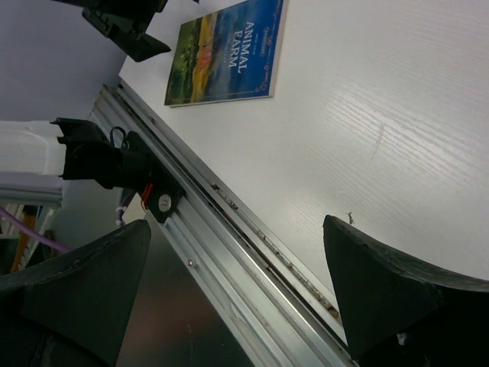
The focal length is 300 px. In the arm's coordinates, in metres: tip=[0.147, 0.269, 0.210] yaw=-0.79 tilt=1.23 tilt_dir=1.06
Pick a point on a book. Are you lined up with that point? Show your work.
Book: at (228, 49)
Where the gripper would land, going straight down: (359, 242)
Offset right in the picture ~ -0.143 m
Offset up in the picture ~ 0.271 m
Picture right, in the arm's axes = (cos(yaw), sin(yaw)) = (cos(-0.79), sin(-0.79)) = (0.704, -0.710)
Picture up, in the arm's axes = (-sin(yaw), cos(yaw)) = (0.710, 0.704)
Move = offset right * picture right + offset up * picture up = -0.143 * (0.704, -0.710) + 0.271 * (0.710, 0.704) = (0.092, 0.292) m
Goal = tip + move = (0.147, 0.269) + (0.092, 0.292) = (0.239, 0.561) m
Distance to move = sqrt(0.092**2 + 0.292**2) = 0.306 m
Lined up (within 0.02 m)? 0.306 >= 0.02, so no
